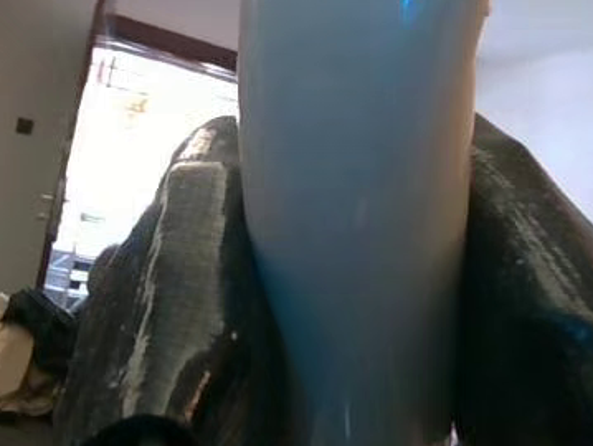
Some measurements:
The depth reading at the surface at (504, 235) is 6.1 cm.
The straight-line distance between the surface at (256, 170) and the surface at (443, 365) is 2.7 cm.
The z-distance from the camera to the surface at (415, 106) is 5.9 cm.
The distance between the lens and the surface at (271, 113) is 6.1 cm.
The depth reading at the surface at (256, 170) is 6.3 cm.
